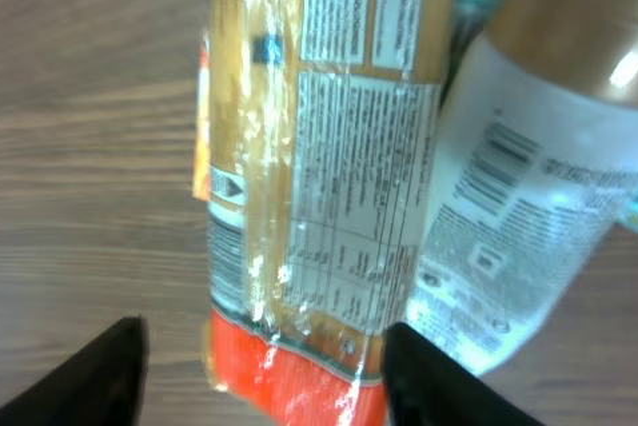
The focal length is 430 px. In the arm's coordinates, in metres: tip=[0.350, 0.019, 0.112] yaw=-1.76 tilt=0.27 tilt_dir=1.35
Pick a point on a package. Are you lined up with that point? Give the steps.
Package: pixel (308, 146)
Spot straight below the gripper: (309, 224)
Error right in the picture ≈ -0.002 m
Error up in the picture ≈ 0.026 m
Picture right, in the arm's axes = (cos(yaw), sin(yaw)) = (cos(-1.76), sin(-1.76)) = (-0.188, -0.982)
Picture up, in the arm's axes = (-sin(yaw), cos(yaw)) = (0.982, -0.188)
Move = error right × picture right + error up × picture up = -0.002 × (-0.188, -0.982) + 0.026 × (0.982, -0.188) = (0.026, -0.003) m
New position = tip + move = (0.350, 0.019) + (0.026, -0.003) = (0.376, 0.016) m
Distance to move = √(0.026² + (-0.003)²) = 0.026 m
Lined up (within 0.02 m)? 0.026 ≥ 0.02, so no
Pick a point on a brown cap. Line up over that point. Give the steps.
Brown cap: pixel (619, 28)
Spot straight below the gripper: (309, 224)
Error right in the picture ≈ 0.062 m
Error up in the picture ≈ 0.065 m
Picture right, in the arm's axes = (cos(yaw), sin(yaw)) = (cos(-1.76), sin(-1.76)) = (-0.188, -0.982)
Picture up, in the arm's axes = (-sin(yaw), cos(yaw)) = (0.982, -0.188)
Move = error right × picture right + error up × picture up = 0.062 × (-0.188, -0.982) + 0.065 × (0.982, -0.188) = (0.052, -0.073) m
New position = tip + move = (0.350, 0.019) + (0.052, -0.073) = (0.402, -0.054) m
Distance to move = √(0.052² + (-0.073)²) = 0.090 m
Lined up to begin with (within 0.02 m)? 0.090 ≥ 0.02, so no
